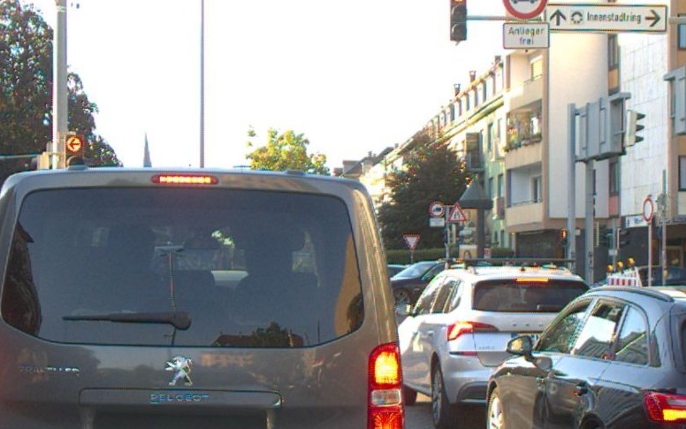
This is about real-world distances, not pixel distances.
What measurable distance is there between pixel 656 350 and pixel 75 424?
387 centimetres

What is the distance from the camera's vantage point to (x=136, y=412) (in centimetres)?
540

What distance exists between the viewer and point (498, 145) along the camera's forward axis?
76.7 meters

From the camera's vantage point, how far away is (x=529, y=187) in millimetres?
74636

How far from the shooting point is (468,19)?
73.5 feet

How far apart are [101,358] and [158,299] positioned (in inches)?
12.2

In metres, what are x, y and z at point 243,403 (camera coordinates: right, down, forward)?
(-0.38, 0.69, 5.42)

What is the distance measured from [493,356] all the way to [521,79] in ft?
206

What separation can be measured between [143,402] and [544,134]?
6366cm

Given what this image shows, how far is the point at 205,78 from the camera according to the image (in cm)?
5596

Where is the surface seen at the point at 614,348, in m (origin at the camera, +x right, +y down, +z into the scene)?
(1.65, 0.77, 8.80)

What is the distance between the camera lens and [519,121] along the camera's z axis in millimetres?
74798

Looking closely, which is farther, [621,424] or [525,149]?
[525,149]

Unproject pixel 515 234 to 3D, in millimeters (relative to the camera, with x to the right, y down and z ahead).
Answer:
(9263, 1059, 77943)

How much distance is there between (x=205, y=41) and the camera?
184 feet

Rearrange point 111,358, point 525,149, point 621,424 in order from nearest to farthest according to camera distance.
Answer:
point 111,358, point 621,424, point 525,149

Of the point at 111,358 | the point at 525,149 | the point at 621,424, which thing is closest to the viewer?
the point at 111,358

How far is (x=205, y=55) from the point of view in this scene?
5605 centimetres

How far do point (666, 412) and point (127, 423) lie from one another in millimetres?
3464

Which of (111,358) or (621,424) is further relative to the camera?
(621,424)

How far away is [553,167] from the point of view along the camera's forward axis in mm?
68011

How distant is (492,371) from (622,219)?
176 feet
